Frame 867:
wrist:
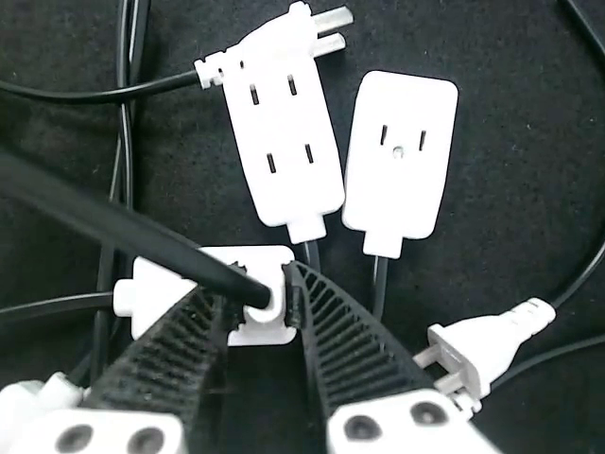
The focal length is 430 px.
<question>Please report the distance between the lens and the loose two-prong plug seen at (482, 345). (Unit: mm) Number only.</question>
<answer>129</answer>
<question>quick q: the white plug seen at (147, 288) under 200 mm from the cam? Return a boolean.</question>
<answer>true</answer>
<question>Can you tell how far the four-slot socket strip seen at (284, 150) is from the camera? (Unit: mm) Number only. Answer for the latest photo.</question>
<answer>129</answer>
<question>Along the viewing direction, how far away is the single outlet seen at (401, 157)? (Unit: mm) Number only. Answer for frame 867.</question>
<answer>130</answer>
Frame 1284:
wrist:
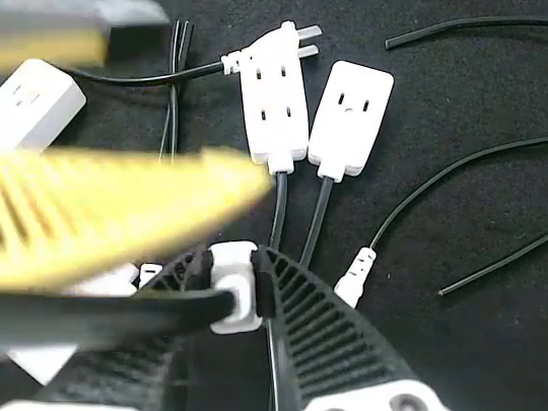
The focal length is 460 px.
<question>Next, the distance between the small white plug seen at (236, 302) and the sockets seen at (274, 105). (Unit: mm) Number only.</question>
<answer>116</answer>
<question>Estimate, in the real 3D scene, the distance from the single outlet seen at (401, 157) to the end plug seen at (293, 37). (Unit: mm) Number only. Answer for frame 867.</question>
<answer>49</answer>
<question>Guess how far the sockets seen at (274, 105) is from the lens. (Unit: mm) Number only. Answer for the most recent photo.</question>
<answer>212</answer>
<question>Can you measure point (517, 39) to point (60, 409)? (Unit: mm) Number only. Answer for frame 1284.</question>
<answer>264</answer>
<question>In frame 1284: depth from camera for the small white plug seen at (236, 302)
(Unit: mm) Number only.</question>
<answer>122</answer>
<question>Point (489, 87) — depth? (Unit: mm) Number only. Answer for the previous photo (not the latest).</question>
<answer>150</answer>
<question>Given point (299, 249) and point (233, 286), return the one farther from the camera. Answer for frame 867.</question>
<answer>point (299, 249)</answer>
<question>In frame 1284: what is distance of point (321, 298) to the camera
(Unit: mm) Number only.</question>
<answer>111</answer>
